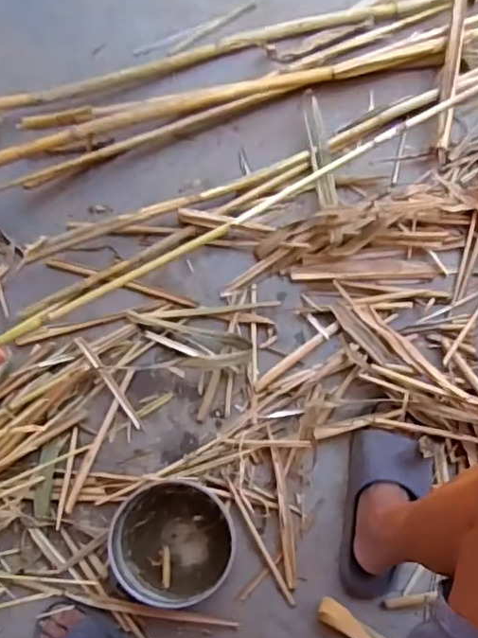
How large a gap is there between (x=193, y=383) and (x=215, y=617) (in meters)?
0.33

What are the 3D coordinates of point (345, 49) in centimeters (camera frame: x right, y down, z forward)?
(16.5, -37.4, 100.2)

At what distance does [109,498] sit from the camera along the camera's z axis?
0.81m

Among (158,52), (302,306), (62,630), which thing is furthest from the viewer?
(158,52)

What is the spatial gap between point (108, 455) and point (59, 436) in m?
0.07

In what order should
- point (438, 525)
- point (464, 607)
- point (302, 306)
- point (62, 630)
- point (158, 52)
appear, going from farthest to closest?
1. point (158, 52)
2. point (302, 306)
3. point (62, 630)
4. point (438, 525)
5. point (464, 607)

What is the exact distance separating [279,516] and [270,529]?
23mm

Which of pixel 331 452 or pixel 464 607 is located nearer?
pixel 464 607

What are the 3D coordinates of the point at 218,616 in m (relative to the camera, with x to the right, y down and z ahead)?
(-0.031, 0.413, 0.749)

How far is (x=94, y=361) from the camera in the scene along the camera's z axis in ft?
2.76

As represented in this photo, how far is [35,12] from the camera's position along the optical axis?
102.7cm

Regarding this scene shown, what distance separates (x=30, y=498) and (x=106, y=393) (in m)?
0.18

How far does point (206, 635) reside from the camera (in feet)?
2.44

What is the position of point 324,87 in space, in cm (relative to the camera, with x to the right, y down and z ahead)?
(12.8, -31.0, 96.1)

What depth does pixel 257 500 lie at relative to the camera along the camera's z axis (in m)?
0.79

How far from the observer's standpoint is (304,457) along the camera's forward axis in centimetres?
81.2

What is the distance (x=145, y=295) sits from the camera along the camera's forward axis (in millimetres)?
877

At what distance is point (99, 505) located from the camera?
0.80 meters

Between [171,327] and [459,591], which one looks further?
[171,327]

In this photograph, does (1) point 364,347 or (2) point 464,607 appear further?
(1) point 364,347

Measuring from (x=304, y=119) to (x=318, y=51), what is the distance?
0.13m

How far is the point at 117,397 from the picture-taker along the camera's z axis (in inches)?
33.11

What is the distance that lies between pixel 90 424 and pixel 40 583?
0.23 metres
